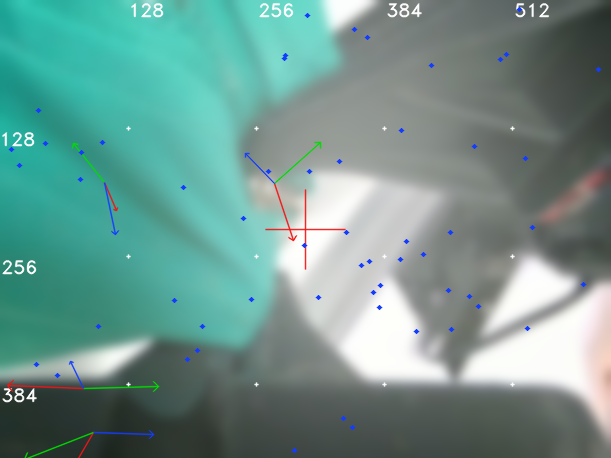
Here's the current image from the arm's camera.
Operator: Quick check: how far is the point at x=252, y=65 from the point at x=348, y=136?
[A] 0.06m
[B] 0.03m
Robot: B
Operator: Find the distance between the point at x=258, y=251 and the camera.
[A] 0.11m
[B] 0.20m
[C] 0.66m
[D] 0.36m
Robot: A
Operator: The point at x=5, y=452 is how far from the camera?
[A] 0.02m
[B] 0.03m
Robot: B
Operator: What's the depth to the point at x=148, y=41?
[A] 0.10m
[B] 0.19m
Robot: A
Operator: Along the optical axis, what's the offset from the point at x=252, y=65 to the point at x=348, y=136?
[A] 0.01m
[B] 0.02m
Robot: B
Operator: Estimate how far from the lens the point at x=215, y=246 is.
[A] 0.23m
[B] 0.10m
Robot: B
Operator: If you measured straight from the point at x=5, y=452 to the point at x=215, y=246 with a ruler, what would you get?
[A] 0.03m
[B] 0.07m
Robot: B
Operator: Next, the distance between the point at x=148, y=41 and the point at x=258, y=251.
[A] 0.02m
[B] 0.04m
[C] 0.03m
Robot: B
